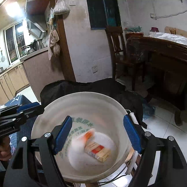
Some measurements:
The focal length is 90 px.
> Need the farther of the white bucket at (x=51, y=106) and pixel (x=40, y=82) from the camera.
pixel (x=40, y=82)
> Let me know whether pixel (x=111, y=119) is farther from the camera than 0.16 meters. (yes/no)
yes
